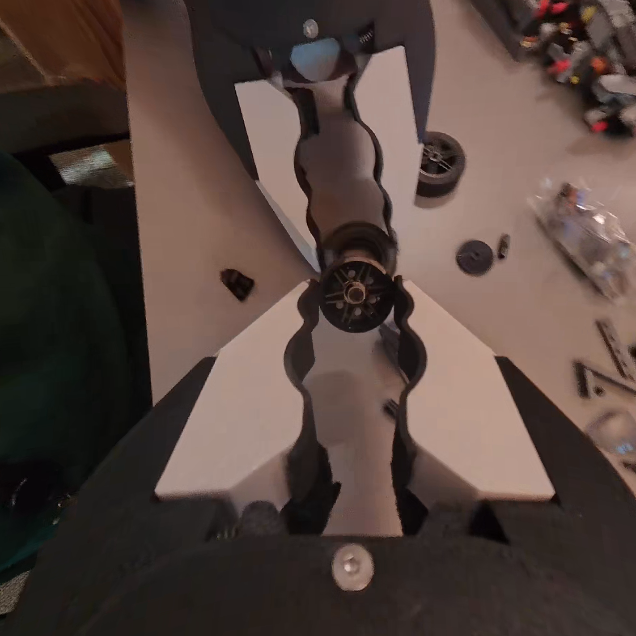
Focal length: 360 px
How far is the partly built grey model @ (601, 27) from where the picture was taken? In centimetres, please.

Around 21.7 cm

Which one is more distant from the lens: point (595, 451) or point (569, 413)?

Point (569, 413)

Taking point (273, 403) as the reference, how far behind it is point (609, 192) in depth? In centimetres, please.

Around 14.6 cm

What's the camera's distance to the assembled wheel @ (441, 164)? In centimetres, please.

Around 22.7 cm

